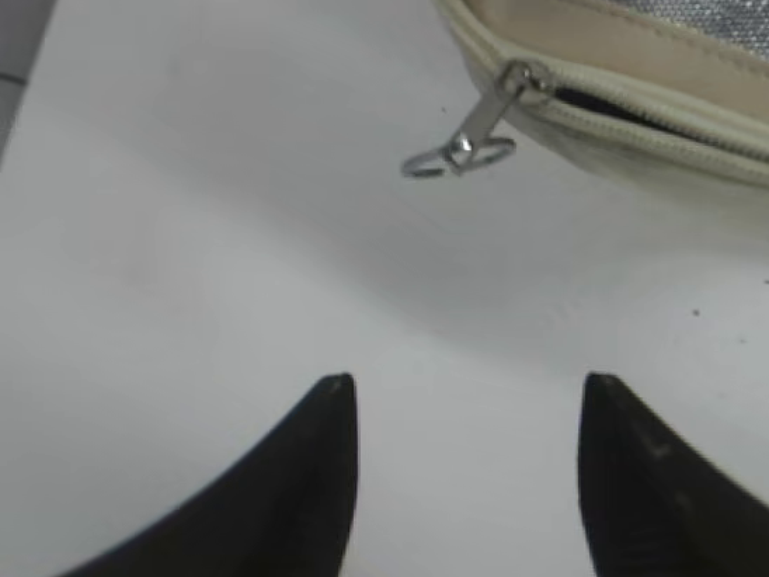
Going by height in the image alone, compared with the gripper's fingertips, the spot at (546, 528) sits lower.
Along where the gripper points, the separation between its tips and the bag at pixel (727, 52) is 0.038 m.
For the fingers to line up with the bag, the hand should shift 0.050 m to the right.
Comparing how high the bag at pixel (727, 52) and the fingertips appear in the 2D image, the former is higher.
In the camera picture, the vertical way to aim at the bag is up.
